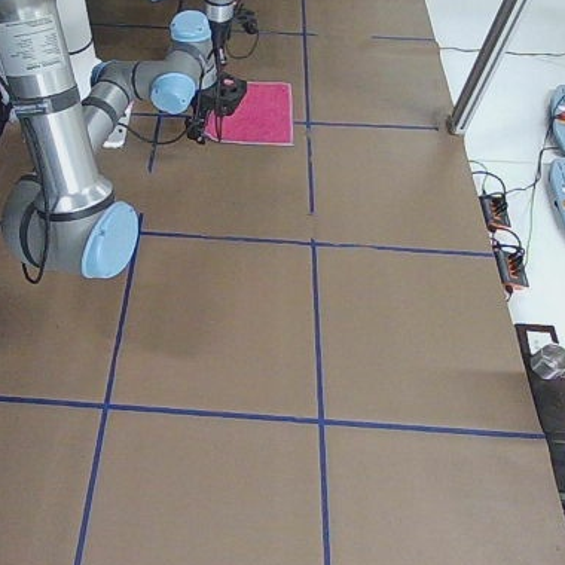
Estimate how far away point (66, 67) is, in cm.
69.8
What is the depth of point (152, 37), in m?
1.67
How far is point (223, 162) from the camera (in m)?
1.38
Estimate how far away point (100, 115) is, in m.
1.01
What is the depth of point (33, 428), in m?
1.00
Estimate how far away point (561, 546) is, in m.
0.89
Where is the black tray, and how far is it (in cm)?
(555, 406), 106.1 cm
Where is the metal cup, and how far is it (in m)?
(552, 360), 1.094 m
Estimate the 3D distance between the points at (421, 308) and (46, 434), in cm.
78.2
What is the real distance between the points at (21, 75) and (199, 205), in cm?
66.8
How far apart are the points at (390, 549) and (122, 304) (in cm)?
65.8
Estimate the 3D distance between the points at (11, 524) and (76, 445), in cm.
15.7
